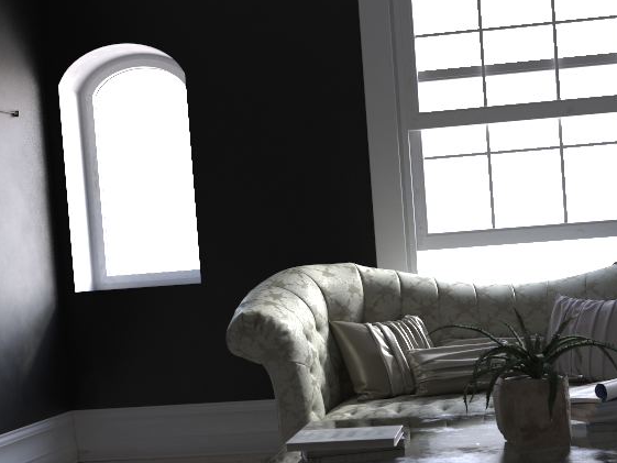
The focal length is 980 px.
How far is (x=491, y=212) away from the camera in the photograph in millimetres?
5799

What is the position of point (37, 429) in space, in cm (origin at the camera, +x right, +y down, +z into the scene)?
(-159, 117, 582)

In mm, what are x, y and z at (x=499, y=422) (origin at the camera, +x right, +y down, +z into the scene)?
(524, 524, 2614)

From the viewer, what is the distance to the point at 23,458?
562 cm

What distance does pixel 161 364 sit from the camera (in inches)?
244

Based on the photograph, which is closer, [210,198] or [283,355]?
[283,355]

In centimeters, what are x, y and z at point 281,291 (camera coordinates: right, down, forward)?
(-13, 30, 477)

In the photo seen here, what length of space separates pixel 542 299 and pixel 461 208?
0.93 meters

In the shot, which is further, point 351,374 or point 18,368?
point 18,368

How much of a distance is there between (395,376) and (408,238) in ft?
4.23

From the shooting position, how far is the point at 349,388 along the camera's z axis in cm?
504

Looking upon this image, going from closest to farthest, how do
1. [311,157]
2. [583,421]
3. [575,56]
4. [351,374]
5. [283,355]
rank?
[583,421]
[283,355]
[351,374]
[575,56]
[311,157]

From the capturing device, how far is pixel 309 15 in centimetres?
609

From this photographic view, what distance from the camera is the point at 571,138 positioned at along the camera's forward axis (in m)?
5.73

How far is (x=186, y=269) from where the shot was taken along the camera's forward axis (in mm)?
6544

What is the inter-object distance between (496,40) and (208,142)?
6.12 ft

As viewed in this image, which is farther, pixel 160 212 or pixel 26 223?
pixel 160 212

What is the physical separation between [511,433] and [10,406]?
3.77m

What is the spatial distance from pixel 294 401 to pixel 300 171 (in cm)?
207

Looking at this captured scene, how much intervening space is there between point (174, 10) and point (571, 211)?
9.00 feet

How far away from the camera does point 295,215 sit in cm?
607

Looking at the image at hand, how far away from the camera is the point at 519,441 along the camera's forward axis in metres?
2.53

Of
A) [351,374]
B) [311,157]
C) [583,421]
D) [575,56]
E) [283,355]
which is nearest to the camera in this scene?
[583,421]
